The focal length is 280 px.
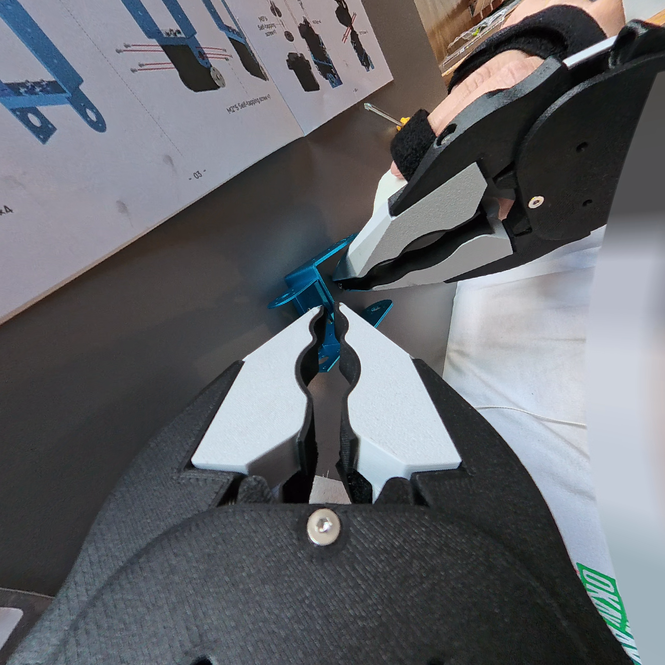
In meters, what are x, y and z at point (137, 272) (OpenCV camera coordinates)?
(-0.077, -0.024, 0.110)

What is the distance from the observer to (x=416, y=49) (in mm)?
385

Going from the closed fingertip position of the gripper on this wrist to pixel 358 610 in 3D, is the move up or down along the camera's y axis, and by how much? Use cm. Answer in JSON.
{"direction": "down", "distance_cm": 5.5}

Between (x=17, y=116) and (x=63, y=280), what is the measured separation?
0.053 meters

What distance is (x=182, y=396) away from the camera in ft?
0.379

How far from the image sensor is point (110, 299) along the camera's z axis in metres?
0.103

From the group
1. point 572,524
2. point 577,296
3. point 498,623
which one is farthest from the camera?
point 577,296

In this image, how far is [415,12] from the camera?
40.2cm

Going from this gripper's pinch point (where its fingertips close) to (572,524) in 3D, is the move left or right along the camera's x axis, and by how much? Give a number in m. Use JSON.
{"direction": "right", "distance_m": 0.166}

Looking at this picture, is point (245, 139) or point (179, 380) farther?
point (245, 139)

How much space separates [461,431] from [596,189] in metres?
0.126

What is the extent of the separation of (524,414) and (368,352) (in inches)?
8.36

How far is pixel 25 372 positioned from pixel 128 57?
124 mm

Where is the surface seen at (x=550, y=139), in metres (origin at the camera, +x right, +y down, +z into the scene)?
(0.080, -0.071, 0.103)

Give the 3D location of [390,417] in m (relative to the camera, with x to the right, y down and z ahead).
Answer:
(0.016, 0.023, 0.075)

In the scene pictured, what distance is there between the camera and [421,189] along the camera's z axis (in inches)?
4.92

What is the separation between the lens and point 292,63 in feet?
0.622

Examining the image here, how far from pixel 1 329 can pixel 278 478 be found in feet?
0.306

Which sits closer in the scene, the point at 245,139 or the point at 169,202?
the point at 169,202

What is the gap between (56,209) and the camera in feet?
0.308

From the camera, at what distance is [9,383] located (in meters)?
0.082

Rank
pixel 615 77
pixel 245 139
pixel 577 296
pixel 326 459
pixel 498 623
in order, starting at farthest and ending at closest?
pixel 577 296, pixel 326 459, pixel 245 139, pixel 615 77, pixel 498 623

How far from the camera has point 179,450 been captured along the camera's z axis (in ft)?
0.221

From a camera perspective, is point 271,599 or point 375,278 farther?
point 375,278

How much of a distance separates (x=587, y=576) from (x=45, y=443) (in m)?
0.297

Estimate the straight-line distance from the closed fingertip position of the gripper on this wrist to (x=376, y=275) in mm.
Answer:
46

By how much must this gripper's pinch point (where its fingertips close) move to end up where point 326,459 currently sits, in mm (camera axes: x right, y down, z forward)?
(-3, 91, 15)
